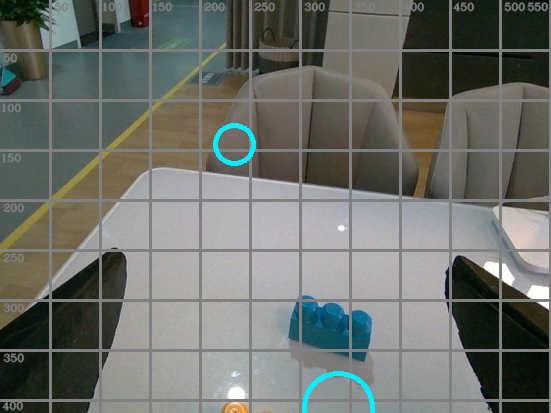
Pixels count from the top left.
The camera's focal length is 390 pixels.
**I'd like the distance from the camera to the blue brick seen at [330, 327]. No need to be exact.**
45 cm

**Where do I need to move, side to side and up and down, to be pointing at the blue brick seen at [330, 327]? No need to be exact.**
right 9 cm, down 30 cm

